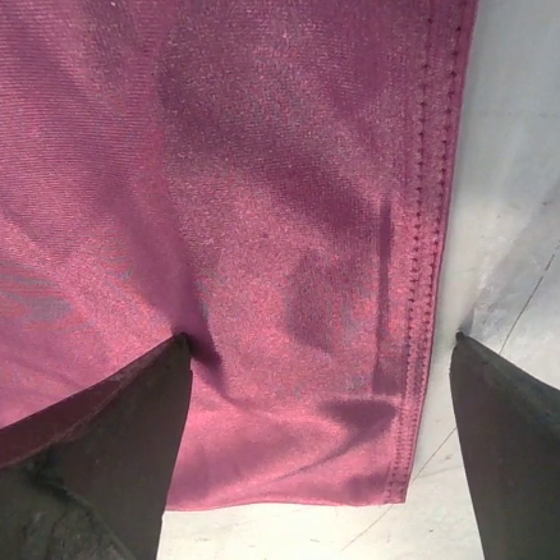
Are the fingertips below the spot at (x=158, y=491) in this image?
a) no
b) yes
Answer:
a
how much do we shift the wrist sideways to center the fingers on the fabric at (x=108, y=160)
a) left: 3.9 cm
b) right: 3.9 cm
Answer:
a
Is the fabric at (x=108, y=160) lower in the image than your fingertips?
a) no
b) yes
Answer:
a
